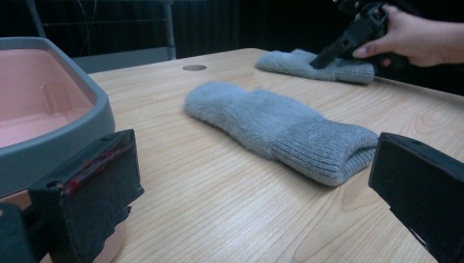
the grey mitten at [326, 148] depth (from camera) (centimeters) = 18.0
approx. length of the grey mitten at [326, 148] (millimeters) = 210
